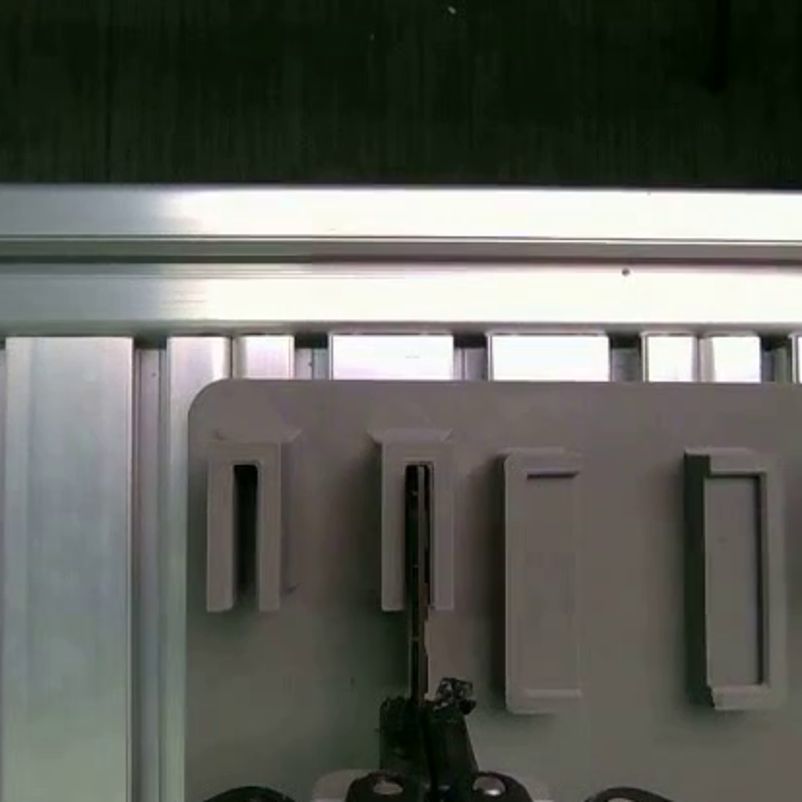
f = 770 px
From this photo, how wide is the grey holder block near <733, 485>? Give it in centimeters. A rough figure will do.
2 cm
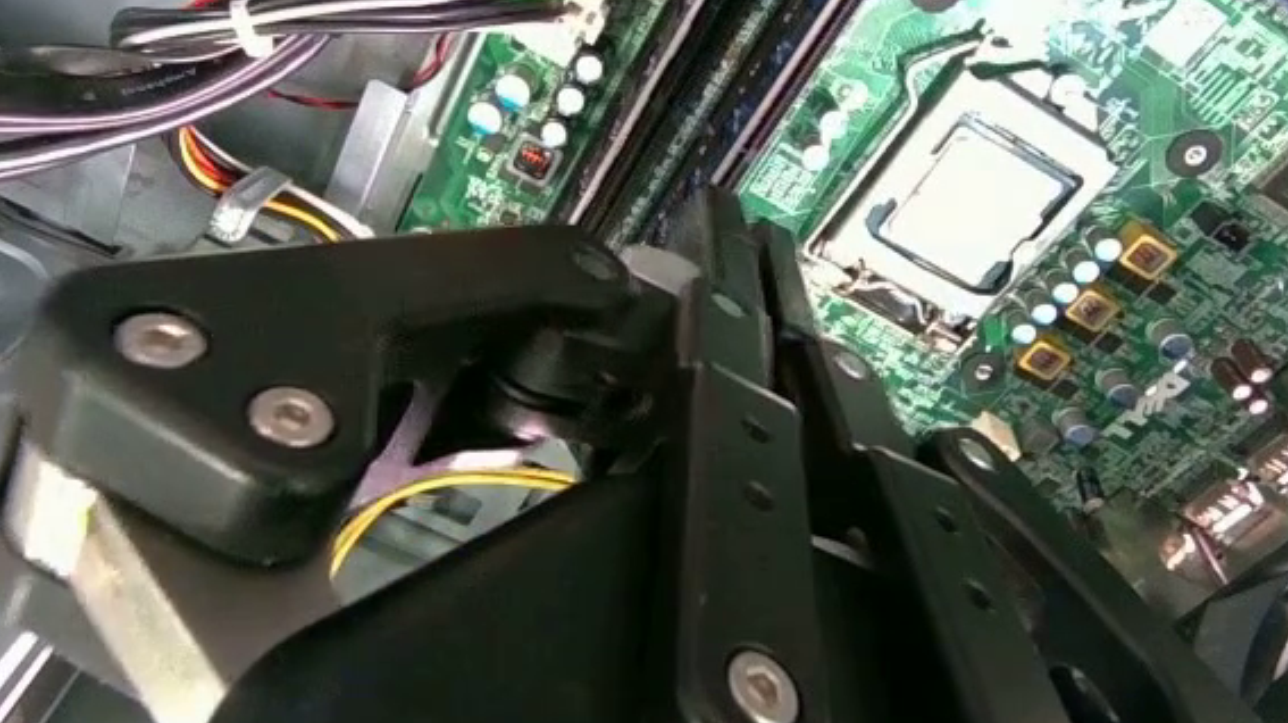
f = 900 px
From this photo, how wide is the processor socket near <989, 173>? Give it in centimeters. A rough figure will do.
6 cm
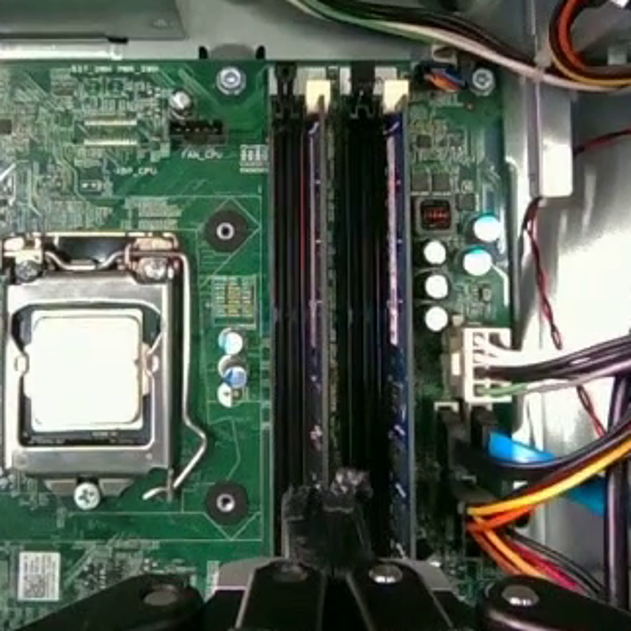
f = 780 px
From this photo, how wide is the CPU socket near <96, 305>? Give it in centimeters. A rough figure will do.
5 cm
